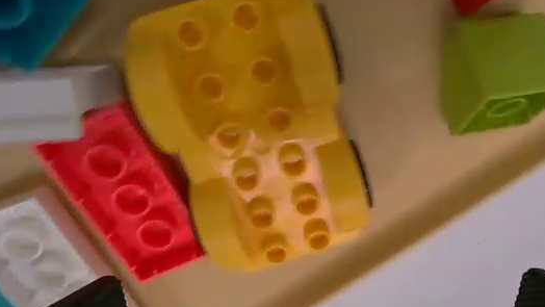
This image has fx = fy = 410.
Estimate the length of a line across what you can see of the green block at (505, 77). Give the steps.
Physical size: about 4.2 cm
Opposite edges: (495, 16), (513, 125)
Apparent size = sqrt((513 - 495)^2 + (125 - 16)^2) = 110 px
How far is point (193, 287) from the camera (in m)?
0.175
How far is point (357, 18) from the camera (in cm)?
14.1
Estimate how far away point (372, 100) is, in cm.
15.3
